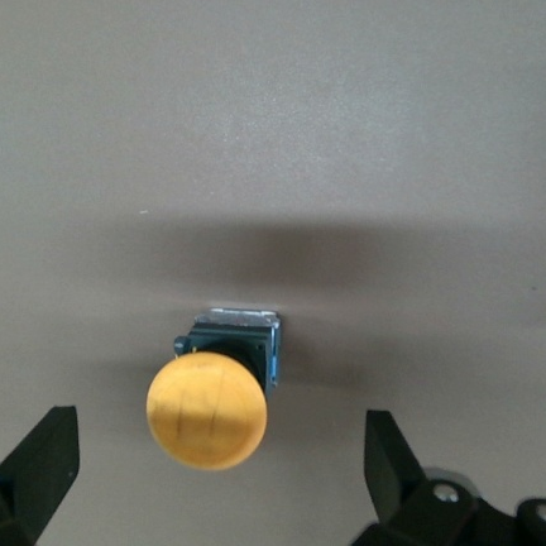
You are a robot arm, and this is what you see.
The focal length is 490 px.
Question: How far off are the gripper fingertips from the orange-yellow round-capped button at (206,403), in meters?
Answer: Something like 0.017m.

